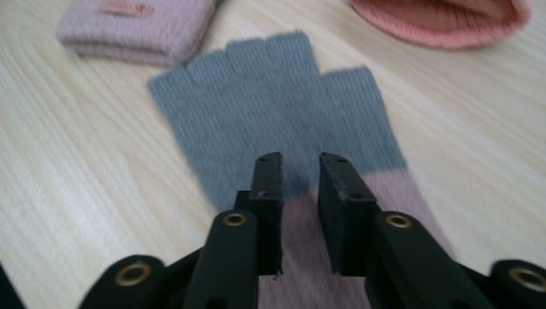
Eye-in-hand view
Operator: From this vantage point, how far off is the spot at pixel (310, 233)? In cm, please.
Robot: 12.6 centimeters
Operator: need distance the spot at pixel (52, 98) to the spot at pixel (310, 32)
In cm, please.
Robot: 15.6 centimeters
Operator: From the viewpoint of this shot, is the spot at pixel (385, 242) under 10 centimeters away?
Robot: yes
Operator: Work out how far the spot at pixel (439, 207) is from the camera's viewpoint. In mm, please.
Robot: 134 millimeters
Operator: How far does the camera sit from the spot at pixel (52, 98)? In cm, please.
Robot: 15.5 centimeters
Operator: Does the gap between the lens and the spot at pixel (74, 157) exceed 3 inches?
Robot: yes
